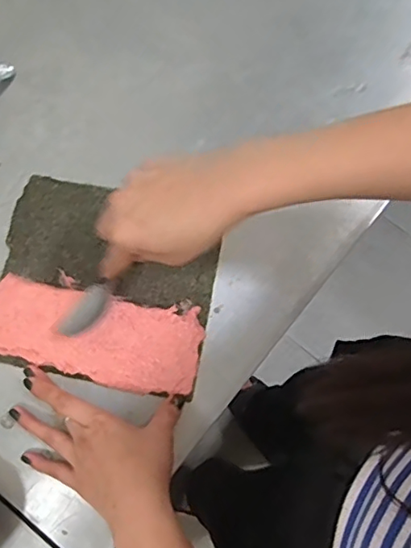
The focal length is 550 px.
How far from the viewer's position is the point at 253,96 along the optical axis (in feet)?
1.894

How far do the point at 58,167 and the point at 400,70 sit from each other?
1.151ft

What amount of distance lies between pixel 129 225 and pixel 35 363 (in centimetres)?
18.1

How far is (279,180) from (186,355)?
0.202 metres

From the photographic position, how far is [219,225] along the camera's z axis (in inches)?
13.95

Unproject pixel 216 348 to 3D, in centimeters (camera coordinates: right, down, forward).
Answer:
(0.9, 6.8, 49.8)

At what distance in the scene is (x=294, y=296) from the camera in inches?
21.12

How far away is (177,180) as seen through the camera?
0.359m

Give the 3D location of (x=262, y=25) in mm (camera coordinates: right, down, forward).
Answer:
(55, -252, 598)

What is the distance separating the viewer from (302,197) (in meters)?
0.347

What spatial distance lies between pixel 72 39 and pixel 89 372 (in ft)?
1.111

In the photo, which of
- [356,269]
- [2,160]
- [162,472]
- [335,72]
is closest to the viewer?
[162,472]

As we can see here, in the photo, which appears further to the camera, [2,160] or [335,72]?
[335,72]

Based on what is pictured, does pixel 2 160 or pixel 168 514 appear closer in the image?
pixel 168 514

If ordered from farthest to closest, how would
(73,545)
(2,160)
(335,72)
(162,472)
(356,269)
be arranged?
(356,269), (335,72), (2,160), (73,545), (162,472)

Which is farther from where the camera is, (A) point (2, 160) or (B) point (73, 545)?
(A) point (2, 160)

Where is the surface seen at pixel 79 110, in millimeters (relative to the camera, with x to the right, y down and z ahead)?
(-127, -162, 554)

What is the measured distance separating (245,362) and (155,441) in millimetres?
126

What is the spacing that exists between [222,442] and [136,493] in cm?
91.6

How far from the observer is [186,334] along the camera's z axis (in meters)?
0.492

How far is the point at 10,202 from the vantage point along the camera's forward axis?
51.0cm

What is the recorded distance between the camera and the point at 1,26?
560mm

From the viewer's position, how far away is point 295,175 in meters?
0.343
